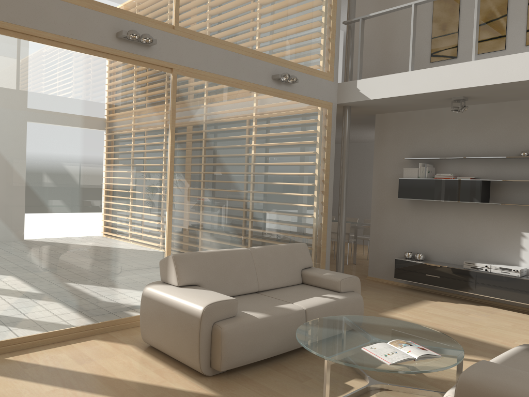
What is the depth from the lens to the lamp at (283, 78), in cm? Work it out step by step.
Edge pixels: (272, 75), (298, 80)
Actual span parallel to the image plane ≈ 33.9 cm
Span in pixels = √((298 - 272)² + (80 - 75)²) = 26 px
Focal length ≈ 460 px
Distance = focal length · actual span / span in pixels = 460 · 33.9 / 26 = 599.8 cm
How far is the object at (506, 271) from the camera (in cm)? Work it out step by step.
Edge pixels: (491, 269), (526, 272)
Actual span parallel to the image plane ≈ 45.9 cm
Span in pixels = √((526 - 491)² + (272 - 269)²) = 35 px
Distance = focal length · actual span / span in pixels = 460 · 45.9 / 35 = 603.3 cm
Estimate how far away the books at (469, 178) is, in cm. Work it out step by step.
Edge pixels: (457, 178), (479, 178)
Actual span parallel to the image plane ≈ 29.9 cm
Span in pixels = 479 - 457 = 22 px
Distance = focal length · actual span / span in pixels = 460 · 29.9 / 22 = 625.2 cm
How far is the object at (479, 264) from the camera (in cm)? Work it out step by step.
Edge pixels: (463, 264), (491, 265)
Actual span parallel to the image plane ≈ 37.1 cm
Span in pixels = √((491 - 463)² + (265 - 264)²) = 28 px
Distance = focal length · actual span / span in pixels = 460 · 37.1 / 28 = 609.5 cm
